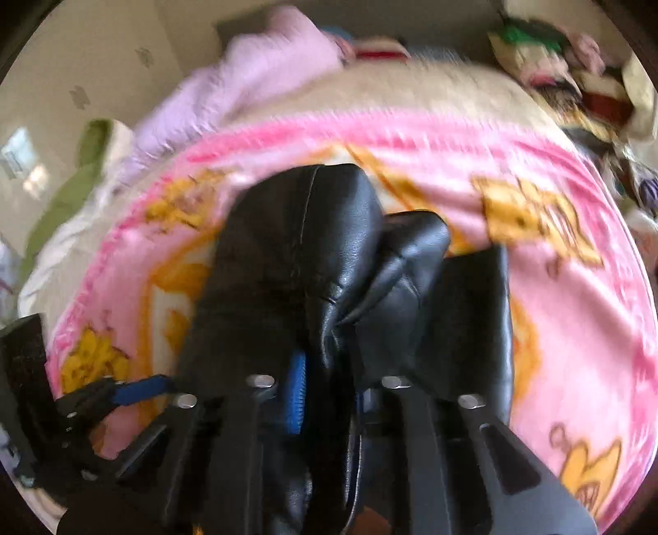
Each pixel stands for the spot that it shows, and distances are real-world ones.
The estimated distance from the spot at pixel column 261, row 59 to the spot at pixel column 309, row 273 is 0.85 m.
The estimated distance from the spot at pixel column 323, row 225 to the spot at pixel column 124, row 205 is 0.75 m.
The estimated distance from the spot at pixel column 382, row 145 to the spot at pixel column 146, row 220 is 0.47 m.
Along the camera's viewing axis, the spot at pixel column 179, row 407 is 0.06 m out.
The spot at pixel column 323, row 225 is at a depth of 0.13 m.
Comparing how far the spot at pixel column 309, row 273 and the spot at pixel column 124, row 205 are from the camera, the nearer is the spot at pixel column 309, row 273.
